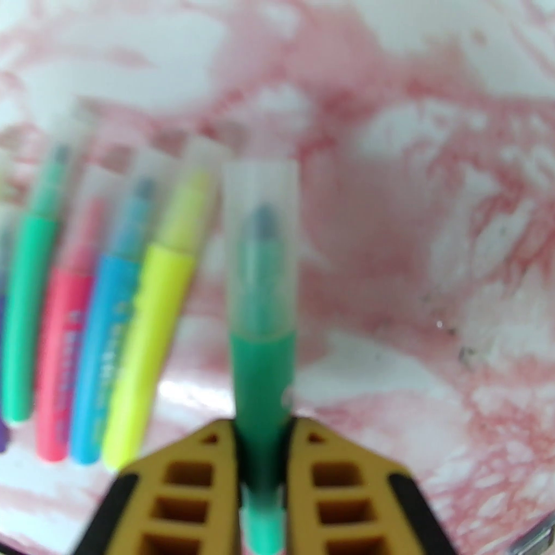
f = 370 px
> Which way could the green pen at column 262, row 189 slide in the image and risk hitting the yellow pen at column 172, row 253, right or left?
left
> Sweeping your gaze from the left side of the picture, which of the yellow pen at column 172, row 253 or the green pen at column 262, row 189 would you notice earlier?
the yellow pen
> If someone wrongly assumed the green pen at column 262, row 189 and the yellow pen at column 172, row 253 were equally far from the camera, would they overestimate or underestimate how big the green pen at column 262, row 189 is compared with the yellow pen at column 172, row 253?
overestimate
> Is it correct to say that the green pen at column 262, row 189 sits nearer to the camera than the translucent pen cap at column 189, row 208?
yes
